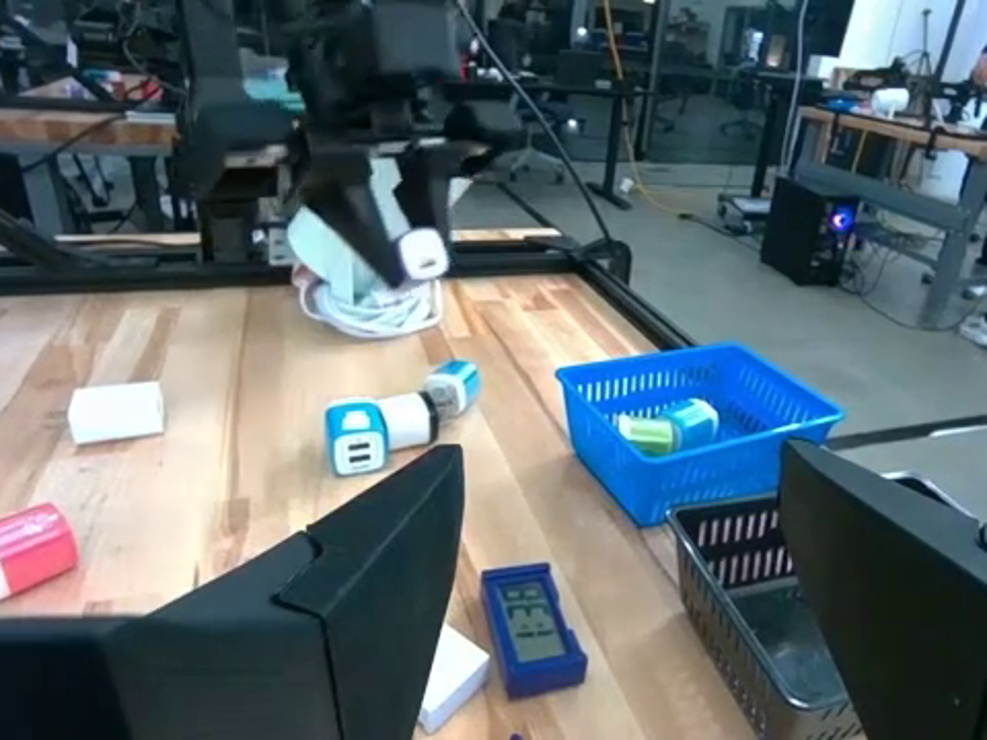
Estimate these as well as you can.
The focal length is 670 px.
(1) Edge to edge, how wide is the blue digital clock (centimeters)? Roughly is fine. Answer in a sentence.
Solution: The estimated width of the blue digital clock is 3 cm.
(2) Tell me the distance from the viewpoint to the blue digital clock. [centimeters] Roughly is fine. Answer in a sentence.
Solution: From where the picture was taken, the blue digital clock is about 29 cm away.
(3) Please estimate how far the blue digital clock near (x=541, y=656) lies from the blue bin near (x=770, y=410). [centimeters] Roughly is fine. Answer in a sentence.
Solution: A string stretched from the blue digital clock near (x=541, y=656) to the blue bin near (x=770, y=410) would measure 25 cm.
